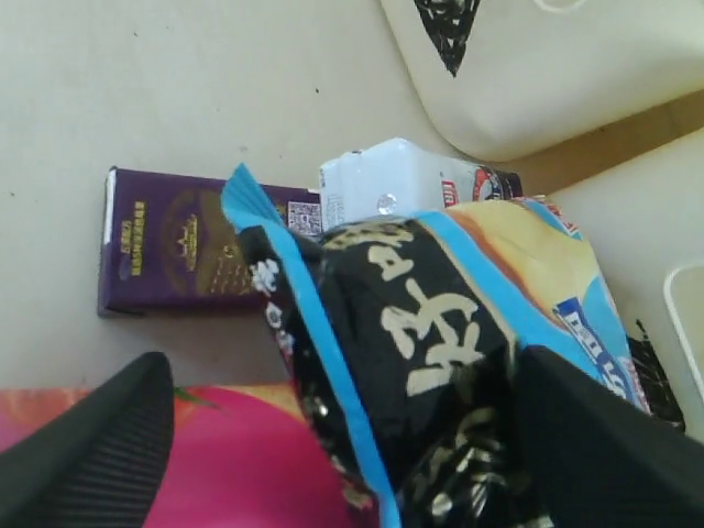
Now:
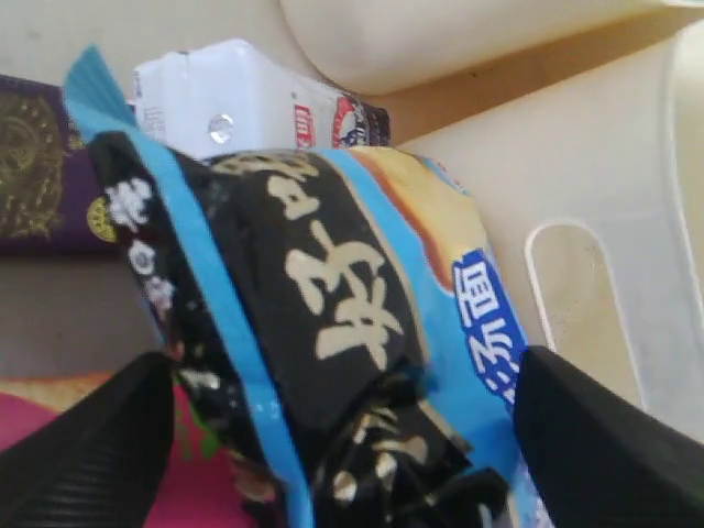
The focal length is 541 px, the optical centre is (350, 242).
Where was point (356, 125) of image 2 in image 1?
[493, 191]
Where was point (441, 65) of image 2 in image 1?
[566, 131]
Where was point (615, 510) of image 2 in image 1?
on the gripper
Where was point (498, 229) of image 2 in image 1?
[635, 273]
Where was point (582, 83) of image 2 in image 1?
[703, 135]
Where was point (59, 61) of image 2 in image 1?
[260, 165]
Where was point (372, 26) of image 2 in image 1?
[499, 107]
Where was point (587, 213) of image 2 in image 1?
out of view
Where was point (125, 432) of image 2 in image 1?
on the gripper
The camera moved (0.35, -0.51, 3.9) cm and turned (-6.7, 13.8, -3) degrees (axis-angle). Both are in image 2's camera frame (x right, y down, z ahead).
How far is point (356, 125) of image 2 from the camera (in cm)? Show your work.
Match in image 1: (493, 191)
Lens distortion: small
Corrected for the turn = (493, 191) rotated by (6.7, -13.8, 3) degrees = (365, 133)
Disparity in x = 365 − 356 = 9 px, too small to triangulate
Depth ≈ 19.3 cm
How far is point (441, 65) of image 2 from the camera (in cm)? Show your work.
Match in image 1: (566, 131)
Lens distortion: small
Corrected for the turn = (566, 131) rotated by (6.7, -13.8, 3) degrees = (436, 80)
Disparity in y = 80 − 65 = 15 px
Pixels from centre = 80 − 242 = -162 px
Depth = (focal length × move down − pixels from centre × move ahead) ÷ disparity = (541 × (-0.51) − (-162) × 3.9) ÷ 15 = (-275.91 − (-631.8)) ÷ 15 = 355.89 ÷ 15 = 23.7 cm
